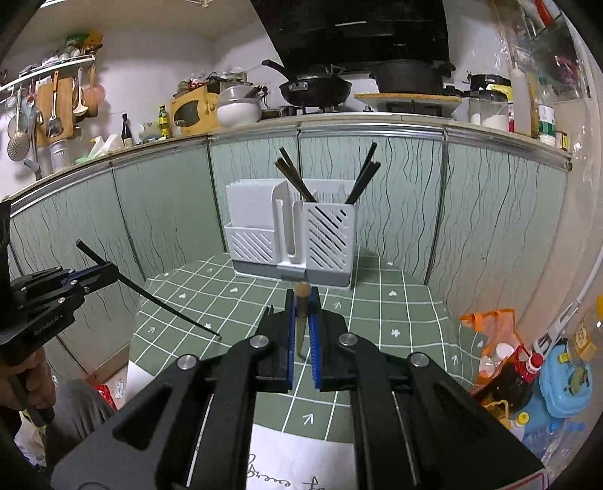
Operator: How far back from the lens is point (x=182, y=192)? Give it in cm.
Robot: ~84.7 cm.
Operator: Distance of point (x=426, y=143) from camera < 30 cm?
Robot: No.
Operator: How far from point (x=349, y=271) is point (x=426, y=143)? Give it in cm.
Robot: ~42.0 cm.
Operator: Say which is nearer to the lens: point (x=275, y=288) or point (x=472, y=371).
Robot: Point (x=472, y=371).
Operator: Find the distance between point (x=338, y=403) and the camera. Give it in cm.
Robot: ~22.0 cm.
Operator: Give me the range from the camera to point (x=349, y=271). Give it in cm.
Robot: ~39.0 cm.
